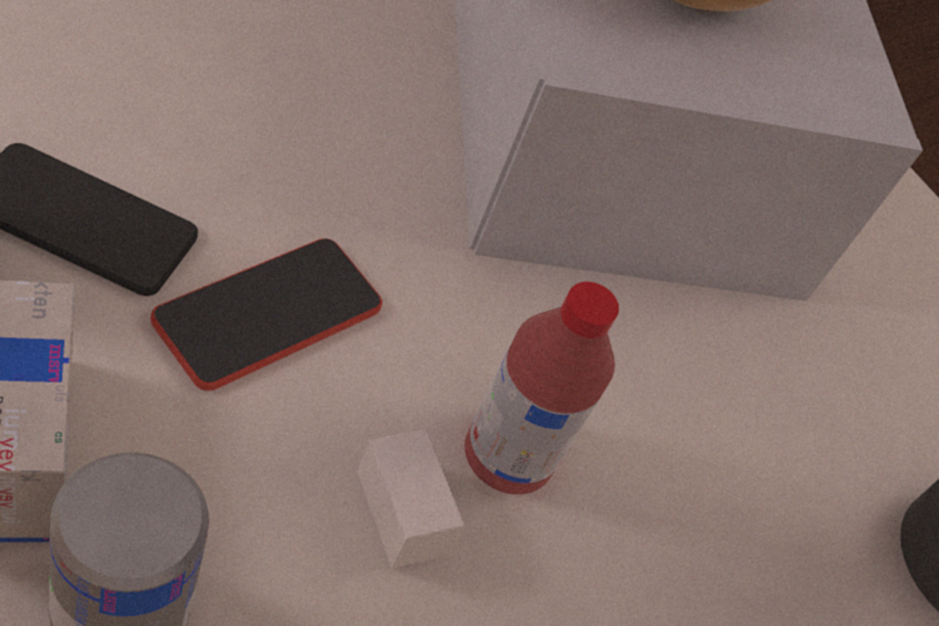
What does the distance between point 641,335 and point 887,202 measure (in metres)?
0.307

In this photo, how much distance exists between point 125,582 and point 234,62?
1.640 feet

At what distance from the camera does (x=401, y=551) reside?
0.724m

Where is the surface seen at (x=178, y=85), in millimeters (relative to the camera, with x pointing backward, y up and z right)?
(-934, 170, -217)

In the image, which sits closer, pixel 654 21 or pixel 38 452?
pixel 38 452

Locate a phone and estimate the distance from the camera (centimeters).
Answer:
(264, 313), 81.9 centimeters

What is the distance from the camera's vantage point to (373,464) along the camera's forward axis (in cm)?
74.5

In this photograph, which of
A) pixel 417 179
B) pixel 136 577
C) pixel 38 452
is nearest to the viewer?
pixel 136 577

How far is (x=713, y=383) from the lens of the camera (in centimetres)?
89.5

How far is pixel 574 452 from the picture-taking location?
0.827 metres

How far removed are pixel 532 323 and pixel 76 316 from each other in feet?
0.958

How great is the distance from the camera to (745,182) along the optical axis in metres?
0.861

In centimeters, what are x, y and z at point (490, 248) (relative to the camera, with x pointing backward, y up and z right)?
(-90.5, 4.6, 1.5)

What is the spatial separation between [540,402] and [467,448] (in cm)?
10.0

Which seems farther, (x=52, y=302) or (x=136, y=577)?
(x=52, y=302)

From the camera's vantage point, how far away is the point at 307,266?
852 mm

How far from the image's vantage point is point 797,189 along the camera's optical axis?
0.869 m

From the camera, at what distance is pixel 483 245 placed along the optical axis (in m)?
0.902
